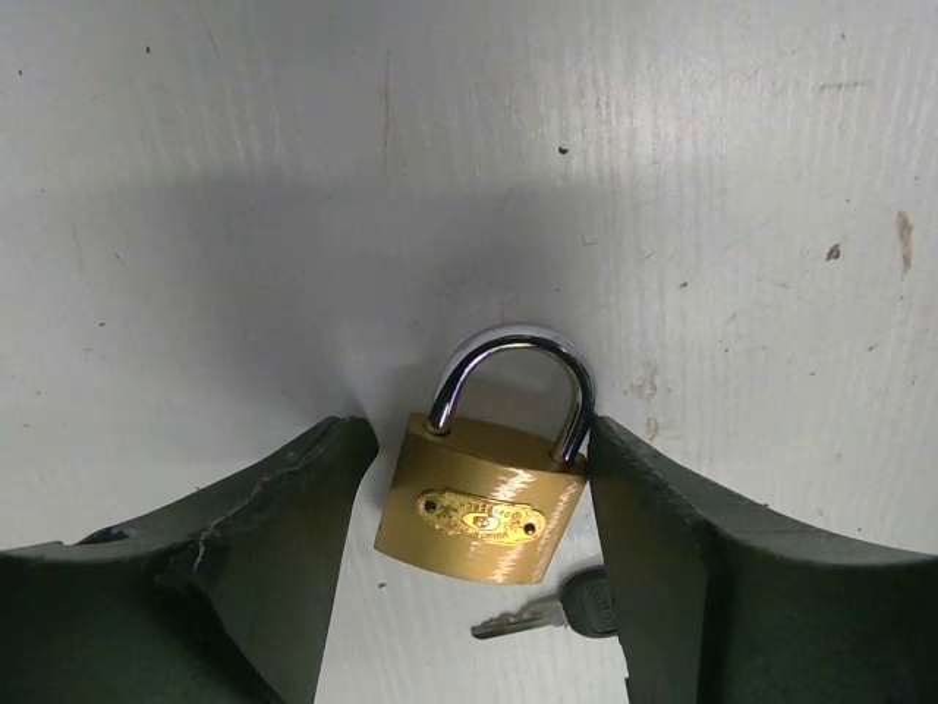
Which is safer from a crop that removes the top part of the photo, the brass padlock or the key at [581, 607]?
the key
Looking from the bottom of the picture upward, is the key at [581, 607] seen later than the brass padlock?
no
